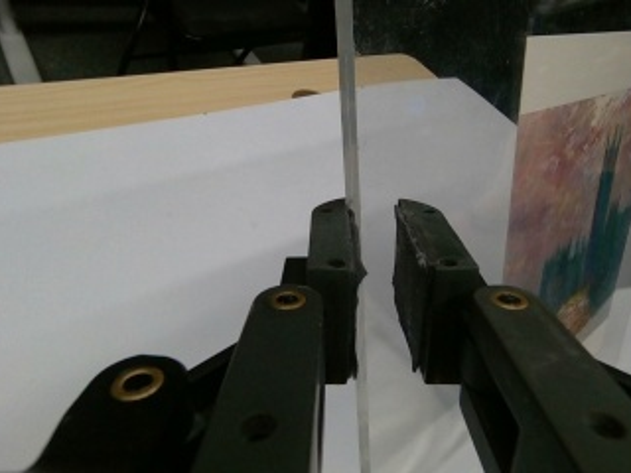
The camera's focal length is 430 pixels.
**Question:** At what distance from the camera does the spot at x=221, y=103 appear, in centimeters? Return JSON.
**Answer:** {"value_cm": 46.7}

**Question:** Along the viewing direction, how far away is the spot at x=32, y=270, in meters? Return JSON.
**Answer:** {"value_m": 0.283}

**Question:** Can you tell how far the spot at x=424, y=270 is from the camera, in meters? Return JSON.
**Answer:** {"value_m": 0.082}

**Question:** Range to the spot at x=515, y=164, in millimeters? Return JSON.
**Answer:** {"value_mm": 144}

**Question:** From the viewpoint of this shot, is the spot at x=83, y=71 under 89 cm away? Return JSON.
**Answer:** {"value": false}

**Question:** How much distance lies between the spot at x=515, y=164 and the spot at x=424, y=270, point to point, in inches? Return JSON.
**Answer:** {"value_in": 3.3}

